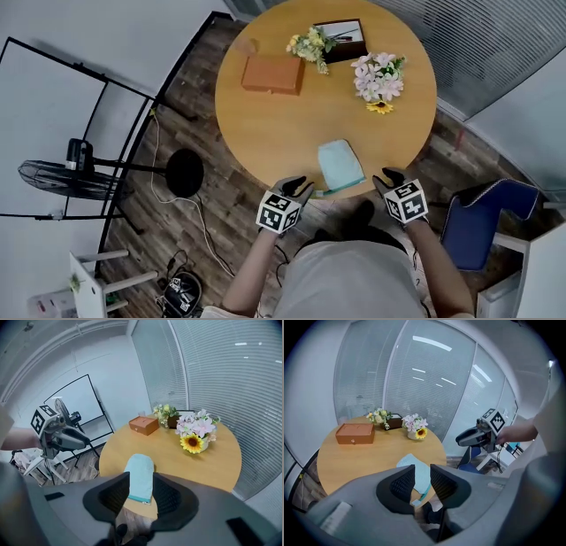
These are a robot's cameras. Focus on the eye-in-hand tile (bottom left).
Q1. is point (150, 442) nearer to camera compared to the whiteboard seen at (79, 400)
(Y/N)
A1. Y

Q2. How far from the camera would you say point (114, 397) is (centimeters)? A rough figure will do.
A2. Approximately 173cm.

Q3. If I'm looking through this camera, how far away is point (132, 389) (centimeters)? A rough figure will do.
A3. About 174cm.

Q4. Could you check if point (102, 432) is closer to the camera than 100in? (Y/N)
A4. Y

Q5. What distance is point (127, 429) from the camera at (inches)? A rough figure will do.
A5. 32in.

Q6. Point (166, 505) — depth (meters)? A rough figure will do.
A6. Roughly 0.06m.

